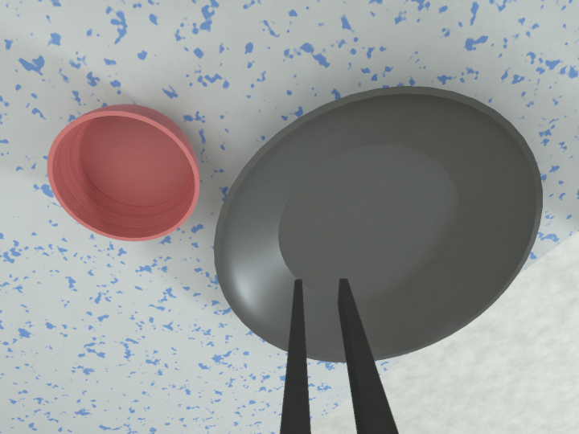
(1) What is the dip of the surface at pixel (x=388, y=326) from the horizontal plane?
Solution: 32°
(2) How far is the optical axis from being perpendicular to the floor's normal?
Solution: 58°
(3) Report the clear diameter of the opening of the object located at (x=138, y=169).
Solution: 8.7cm
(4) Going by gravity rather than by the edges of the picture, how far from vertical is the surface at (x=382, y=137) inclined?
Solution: 61°
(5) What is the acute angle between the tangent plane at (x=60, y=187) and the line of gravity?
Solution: 5°
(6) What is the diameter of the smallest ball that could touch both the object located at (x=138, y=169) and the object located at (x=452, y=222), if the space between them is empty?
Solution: 1.8cm
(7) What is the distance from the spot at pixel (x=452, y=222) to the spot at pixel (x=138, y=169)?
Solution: 26.0cm
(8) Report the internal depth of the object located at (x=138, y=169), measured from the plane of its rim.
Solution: 3.4cm
